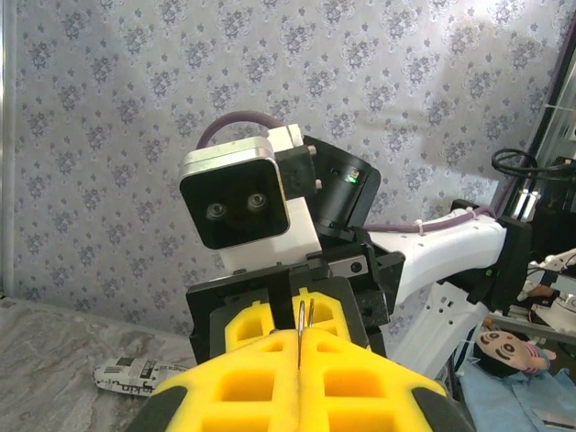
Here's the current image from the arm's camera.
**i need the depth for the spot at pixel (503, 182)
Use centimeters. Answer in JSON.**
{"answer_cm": 70}

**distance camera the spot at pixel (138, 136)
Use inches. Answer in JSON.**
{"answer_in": 28}

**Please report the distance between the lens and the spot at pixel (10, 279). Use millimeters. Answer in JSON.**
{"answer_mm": 808}

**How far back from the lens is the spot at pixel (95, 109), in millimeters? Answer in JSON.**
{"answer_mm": 703}

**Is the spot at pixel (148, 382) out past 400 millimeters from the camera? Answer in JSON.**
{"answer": true}

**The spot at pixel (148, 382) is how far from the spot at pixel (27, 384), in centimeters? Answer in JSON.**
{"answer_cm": 18}

